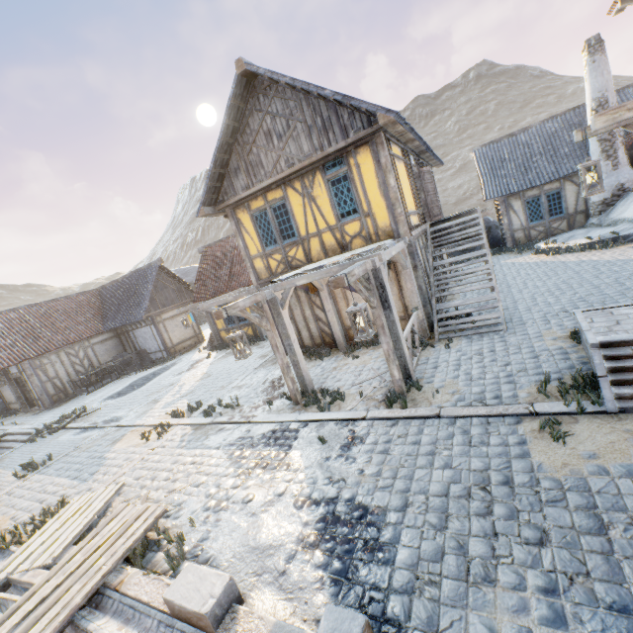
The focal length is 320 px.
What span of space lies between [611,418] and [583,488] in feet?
4.72

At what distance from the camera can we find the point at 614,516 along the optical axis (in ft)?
10.6

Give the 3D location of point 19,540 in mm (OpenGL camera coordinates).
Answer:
(-5620, -4236, -5984)

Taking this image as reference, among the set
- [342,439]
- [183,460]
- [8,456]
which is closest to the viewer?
[342,439]

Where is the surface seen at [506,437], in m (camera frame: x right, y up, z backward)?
(2.83, -1.80, -4.71)

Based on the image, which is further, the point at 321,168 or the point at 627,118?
the point at 321,168

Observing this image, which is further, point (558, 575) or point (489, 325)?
point (489, 325)

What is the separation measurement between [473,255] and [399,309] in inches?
114

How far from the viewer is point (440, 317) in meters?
9.31

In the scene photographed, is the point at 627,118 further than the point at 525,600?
Yes

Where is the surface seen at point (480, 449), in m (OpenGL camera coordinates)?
(2.41, -1.96, -4.66)

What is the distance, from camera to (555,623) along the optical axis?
261 centimetres

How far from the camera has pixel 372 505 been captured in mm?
4328

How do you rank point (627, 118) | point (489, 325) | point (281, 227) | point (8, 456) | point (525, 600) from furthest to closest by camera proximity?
point (8, 456) → point (281, 227) → point (489, 325) → point (627, 118) → point (525, 600)

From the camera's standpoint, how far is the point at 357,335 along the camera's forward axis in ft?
16.9

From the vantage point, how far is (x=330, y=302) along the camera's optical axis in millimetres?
10430

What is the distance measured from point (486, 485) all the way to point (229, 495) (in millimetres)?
4079

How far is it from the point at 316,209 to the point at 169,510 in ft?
28.0

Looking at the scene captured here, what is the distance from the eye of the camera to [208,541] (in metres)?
4.68

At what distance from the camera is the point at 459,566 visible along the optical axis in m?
3.26

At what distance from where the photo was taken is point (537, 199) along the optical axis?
16469 millimetres

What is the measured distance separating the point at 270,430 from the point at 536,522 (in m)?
5.13

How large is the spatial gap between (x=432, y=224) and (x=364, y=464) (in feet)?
31.1
